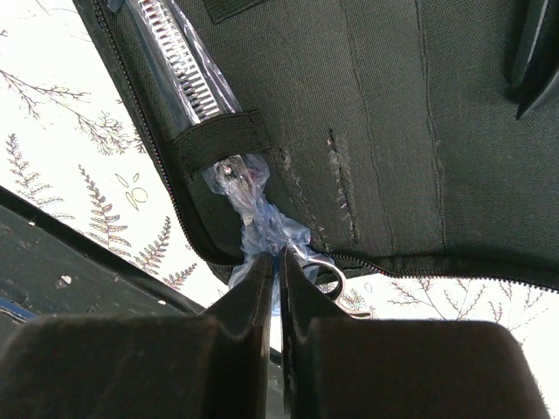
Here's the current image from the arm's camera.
(1) Along its longest axis, how long is the elastic strap seen at (x=219, y=140)?
Solution: approx. 1.6 inches
(2) Compared to 1.1 inches, is the elastic strap seen at (x=219, y=140) wider?
Solution: no
